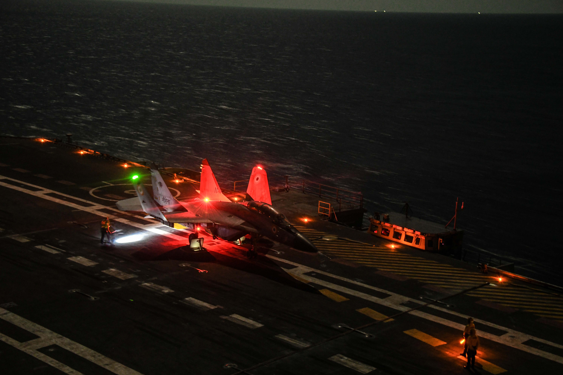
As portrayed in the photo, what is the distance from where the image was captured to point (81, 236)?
41.0 metres

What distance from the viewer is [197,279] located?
34894 millimetres

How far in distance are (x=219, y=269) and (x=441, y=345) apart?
14.7 metres

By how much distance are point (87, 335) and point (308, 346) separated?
418 inches

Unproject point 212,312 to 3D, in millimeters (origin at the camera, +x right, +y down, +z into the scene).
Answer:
(-3684, 6625, 30601)

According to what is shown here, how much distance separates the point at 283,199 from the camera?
52.4 m

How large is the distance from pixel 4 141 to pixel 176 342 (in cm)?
5219

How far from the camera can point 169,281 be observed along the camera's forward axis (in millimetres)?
34449

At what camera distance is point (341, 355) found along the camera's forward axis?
2654cm

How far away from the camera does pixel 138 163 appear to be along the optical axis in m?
64.9

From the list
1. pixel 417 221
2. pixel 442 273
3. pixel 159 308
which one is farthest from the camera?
pixel 417 221

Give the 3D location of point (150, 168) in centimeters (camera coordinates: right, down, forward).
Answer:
(-952, -142, 4205)

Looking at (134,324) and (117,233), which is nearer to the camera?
(134,324)

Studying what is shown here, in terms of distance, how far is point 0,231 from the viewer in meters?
41.0

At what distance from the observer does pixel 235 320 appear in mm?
29779

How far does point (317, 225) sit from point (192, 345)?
2084cm

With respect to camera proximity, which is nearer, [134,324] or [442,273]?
[134,324]

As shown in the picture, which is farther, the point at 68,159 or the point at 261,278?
the point at 68,159

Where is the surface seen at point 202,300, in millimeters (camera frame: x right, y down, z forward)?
(-4402, 6277, 31958)

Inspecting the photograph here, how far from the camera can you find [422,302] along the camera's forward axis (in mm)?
32769

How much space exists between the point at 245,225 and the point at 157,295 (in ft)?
24.9

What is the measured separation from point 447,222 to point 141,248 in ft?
145

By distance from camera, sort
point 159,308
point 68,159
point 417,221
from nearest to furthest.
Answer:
point 159,308, point 417,221, point 68,159
